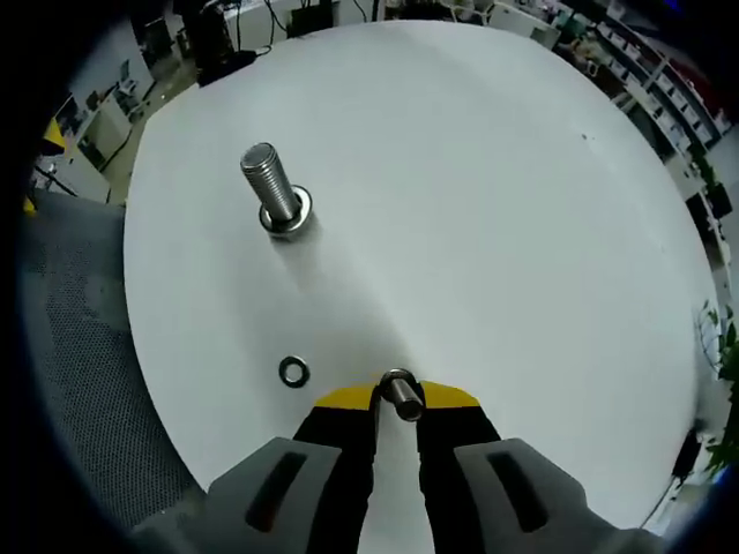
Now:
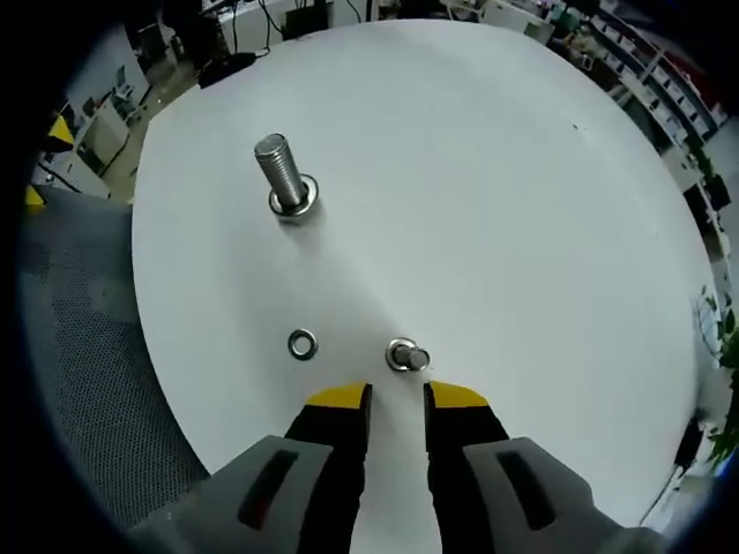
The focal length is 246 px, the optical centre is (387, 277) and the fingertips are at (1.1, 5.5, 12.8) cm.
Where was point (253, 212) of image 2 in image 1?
[245, 224]
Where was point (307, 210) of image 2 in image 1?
[300, 226]
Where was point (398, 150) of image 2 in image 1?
[400, 159]
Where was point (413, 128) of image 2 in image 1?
[416, 135]
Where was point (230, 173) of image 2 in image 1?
[222, 180]
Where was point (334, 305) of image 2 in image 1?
[328, 328]
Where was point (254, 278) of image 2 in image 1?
[245, 297]
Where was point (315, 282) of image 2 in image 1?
[309, 303]
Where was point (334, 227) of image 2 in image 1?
[329, 244]
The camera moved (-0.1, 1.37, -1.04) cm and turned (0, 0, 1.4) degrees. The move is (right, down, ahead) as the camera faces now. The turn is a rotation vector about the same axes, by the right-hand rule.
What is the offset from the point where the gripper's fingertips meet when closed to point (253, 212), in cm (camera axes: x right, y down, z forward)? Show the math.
Same point in image 1: (245, 224)
Lens distortion: too large to triangulate
Estimated depth ≈ 16.4 cm
Right of the camera ≈ -10.4 cm
Down from the camera ≈ -5.0 cm
Offset = (right, down, depth) - fingertips = (-10.4, -5.0, 16.4) - (1.1, 5.5, 12.8) = (-11.5, -10.5, 3.6) cm
Between the fingers? no
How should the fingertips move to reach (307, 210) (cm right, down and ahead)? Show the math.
Same point in image 1: (300, 226)
Lens distortion: too large to triangulate
Estimated depth ≈ 15.1 cm
Right of the camera ≈ -5.3 cm
Down from the camera ≈ -4.4 cm
Offset = (right, down, depth) - fingertips = (-5.3, -4.4, 15.1) - (1.1, 5.5, 12.8) = (-6.4, -9.9, 2.3) cm
Between the fingers? no
